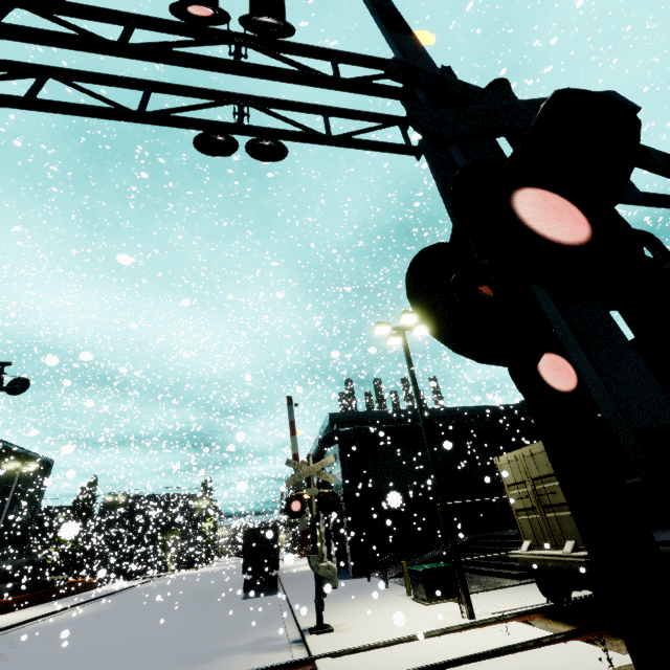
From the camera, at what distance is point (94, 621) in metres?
18.8

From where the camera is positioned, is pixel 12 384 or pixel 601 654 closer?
pixel 601 654

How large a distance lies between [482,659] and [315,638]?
489 centimetres

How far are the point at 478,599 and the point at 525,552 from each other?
4653 millimetres

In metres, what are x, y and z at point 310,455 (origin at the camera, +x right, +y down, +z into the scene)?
(-0.93, 4.56, 12.63)

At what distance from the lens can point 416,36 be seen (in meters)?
2.73

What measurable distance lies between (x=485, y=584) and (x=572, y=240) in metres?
18.1

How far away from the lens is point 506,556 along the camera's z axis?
54.1ft

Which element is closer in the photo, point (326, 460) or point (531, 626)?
point (531, 626)

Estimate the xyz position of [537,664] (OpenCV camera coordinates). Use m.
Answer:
(3.77, 6.13, 6.23)

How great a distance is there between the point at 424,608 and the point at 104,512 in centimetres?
6911

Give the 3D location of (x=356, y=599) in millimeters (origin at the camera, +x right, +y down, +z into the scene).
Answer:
(919, 11318, 14344)

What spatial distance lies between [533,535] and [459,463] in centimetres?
1817

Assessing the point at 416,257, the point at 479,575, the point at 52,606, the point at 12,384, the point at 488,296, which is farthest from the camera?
the point at 52,606

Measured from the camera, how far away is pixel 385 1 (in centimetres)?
308

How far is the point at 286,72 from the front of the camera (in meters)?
4.43

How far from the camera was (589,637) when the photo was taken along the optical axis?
7.21m

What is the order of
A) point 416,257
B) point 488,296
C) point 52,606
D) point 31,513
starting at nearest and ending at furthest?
point 488,296 → point 416,257 → point 52,606 → point 31,513

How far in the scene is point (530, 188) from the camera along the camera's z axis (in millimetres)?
1321

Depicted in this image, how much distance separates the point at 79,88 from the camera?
15.8 ft

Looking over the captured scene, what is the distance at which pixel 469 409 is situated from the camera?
28.5 meters

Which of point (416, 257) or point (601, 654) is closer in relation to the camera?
point (416, 257)

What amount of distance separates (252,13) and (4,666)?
20.4 m
